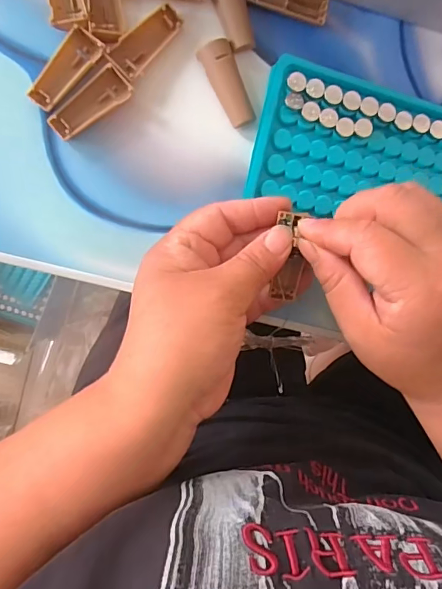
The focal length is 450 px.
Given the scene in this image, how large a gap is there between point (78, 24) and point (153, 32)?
4.2cm

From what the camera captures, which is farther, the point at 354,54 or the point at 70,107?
the point at 354,54

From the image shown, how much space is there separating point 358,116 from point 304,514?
0.728 ft

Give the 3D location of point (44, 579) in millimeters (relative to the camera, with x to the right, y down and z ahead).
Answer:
(-66, 107, 175)

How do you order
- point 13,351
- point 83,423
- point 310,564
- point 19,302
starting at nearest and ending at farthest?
1. point 310,564
2. point 83,423
3. point 13,351
4. point 19,302

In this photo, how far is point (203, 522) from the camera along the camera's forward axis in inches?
7.89

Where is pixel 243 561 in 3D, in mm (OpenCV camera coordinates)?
(9, 104, 179)

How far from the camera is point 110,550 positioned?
184mm

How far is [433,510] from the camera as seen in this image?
0.854 feet

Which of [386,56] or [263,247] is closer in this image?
[263,247]

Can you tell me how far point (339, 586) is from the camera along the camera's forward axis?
17.9 cm

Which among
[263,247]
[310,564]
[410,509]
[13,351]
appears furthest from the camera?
[13,351]

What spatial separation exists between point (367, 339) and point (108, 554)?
0.484ft

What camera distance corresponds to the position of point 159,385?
0.658 ft

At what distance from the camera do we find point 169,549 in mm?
183

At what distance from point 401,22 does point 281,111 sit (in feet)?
0.364

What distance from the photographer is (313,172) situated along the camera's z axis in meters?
0.268

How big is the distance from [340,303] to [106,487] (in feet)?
0.458

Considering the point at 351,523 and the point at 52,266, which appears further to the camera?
the point at 52,266

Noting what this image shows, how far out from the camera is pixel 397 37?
11.27 inches

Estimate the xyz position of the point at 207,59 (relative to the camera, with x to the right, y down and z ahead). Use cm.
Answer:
(-0.8, -14.1, 26.4)

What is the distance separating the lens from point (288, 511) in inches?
8.20
